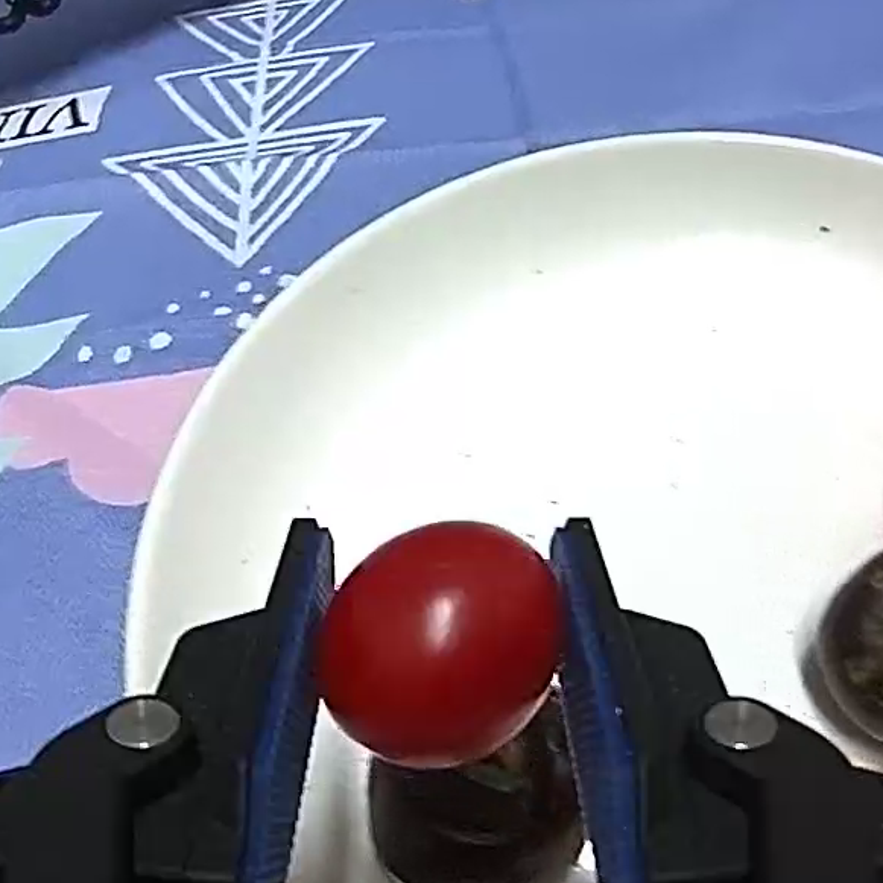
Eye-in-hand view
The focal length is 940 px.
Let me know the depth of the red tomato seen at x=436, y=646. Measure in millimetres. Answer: 96
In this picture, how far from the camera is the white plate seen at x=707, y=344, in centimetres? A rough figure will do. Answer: 23
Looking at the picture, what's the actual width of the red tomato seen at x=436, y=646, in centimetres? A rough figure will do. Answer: 3
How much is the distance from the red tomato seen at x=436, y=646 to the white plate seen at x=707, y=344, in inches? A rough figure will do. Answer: 6
